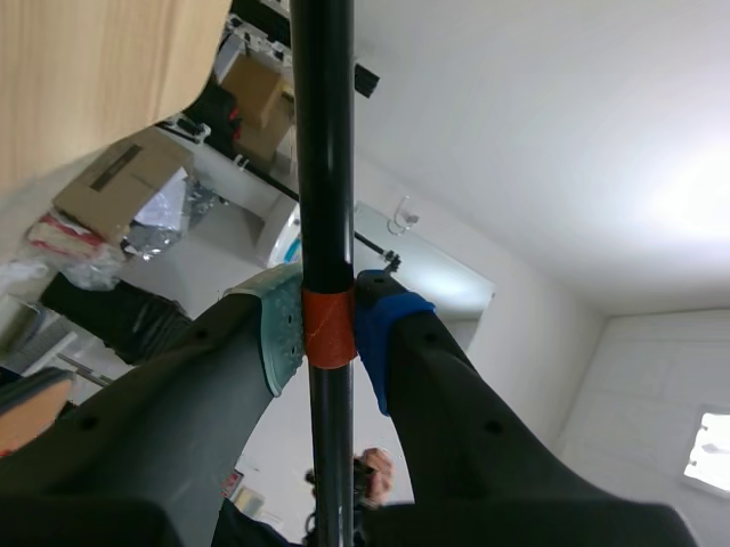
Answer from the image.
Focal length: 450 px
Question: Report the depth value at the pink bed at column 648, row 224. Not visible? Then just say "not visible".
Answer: not visible

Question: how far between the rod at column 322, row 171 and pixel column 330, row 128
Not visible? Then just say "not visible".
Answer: 0.01 m

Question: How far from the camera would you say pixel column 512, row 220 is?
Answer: 2.21 m

